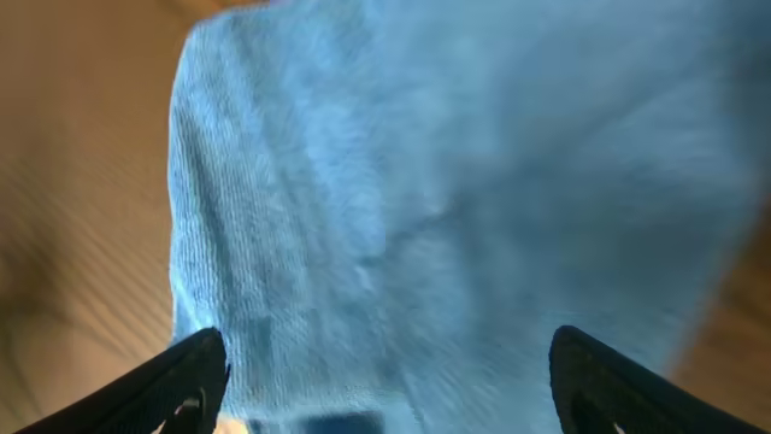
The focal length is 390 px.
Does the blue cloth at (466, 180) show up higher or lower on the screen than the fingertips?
Higher

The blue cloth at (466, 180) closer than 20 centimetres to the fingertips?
Yes

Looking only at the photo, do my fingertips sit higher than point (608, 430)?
Yes

